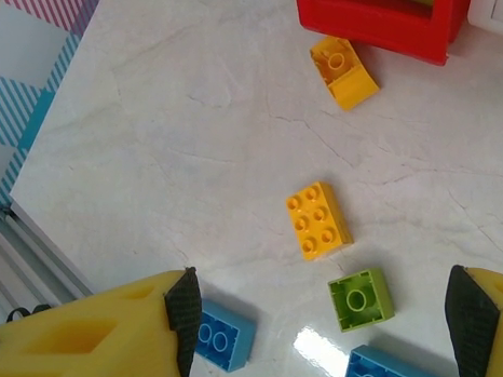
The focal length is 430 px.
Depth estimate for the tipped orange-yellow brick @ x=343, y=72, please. About 0.317 m.
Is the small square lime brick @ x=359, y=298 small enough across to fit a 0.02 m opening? No.
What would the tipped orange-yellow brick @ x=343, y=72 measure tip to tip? About 0.057 m.
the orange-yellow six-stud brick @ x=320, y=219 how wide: About 0.035 m.
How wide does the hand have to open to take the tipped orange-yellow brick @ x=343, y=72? About 0.031 m.
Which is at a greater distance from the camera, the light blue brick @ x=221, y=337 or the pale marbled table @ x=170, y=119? The pale marbled table.
